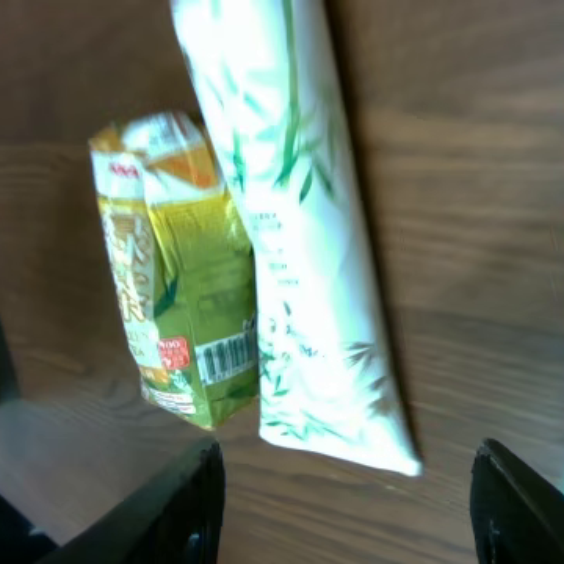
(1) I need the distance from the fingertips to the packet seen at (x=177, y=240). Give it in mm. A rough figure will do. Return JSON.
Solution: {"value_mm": 148}
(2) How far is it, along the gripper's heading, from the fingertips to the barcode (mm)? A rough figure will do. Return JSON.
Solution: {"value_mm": 123}
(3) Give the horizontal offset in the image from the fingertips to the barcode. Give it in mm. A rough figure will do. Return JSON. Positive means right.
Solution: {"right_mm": -53}
